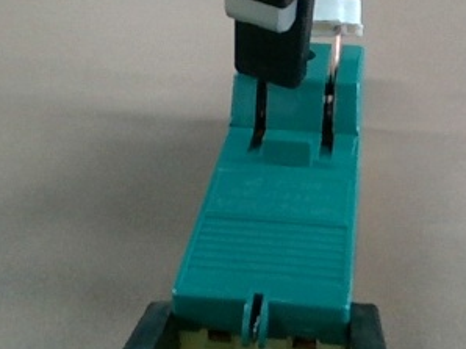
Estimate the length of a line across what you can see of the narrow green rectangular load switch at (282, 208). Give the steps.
Real size ≈ 4.2 cm
Endpoints: (204, 203), (356, 213)
Apparent size = sqrt((356 - 204)^2 + (213 - 203)^2) = 152 px
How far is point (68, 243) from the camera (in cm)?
19.8
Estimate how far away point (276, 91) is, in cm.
19.2
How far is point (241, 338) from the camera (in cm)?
14.4
